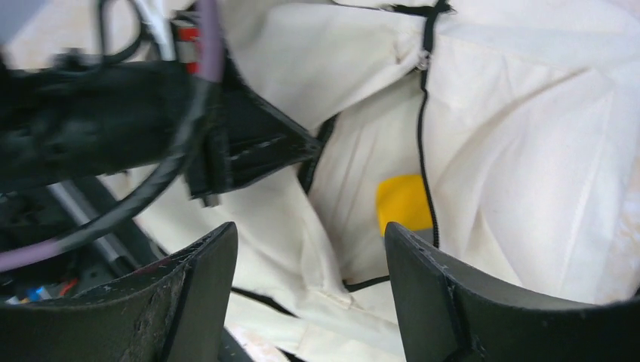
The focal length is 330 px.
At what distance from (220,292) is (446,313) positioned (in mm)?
79

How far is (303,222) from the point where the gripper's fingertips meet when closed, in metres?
0.113

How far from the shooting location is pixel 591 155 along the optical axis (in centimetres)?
24.4

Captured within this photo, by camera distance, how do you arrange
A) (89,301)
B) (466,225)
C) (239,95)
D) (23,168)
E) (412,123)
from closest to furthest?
(89,301), (23,168), (239,95), (466,225), (412,123)

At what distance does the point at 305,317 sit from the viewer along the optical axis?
25.5 cm

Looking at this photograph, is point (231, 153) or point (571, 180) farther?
point (571, 180)

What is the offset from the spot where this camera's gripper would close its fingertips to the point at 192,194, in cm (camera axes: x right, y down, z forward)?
(-6.6, -1.4, 3.1)

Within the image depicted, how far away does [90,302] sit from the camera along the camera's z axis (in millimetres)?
61

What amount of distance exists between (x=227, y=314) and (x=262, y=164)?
146 mm

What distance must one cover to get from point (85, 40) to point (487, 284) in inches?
19.28

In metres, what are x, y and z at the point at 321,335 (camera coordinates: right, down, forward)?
(0.001, 0.122, 0.260)

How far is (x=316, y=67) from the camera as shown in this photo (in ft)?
0.912

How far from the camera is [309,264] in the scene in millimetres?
254

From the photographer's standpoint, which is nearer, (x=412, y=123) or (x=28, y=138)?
(x=28, y=138)

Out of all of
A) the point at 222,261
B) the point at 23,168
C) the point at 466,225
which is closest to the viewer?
the point at 222,261

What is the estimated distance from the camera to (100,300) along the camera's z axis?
0.064m

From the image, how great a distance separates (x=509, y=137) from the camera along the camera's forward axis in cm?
24.7

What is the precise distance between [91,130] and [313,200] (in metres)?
0.158

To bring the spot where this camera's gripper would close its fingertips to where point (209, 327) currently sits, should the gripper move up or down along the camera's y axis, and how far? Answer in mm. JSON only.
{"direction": "down", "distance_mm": 28}

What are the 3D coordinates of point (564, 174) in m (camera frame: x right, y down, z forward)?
(0.184, -0.006, 0.243)

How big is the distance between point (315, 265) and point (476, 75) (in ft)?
0.635

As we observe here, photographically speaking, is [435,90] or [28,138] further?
[435,90]

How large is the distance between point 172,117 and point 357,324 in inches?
7.56

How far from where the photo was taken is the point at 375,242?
260 mm

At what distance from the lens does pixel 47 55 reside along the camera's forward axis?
39.4 cm

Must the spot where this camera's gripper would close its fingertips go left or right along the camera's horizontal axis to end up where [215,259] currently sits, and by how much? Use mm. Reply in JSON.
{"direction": "left", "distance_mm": 33}

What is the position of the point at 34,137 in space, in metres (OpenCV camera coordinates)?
(-0.125, -0.020, 0.141)
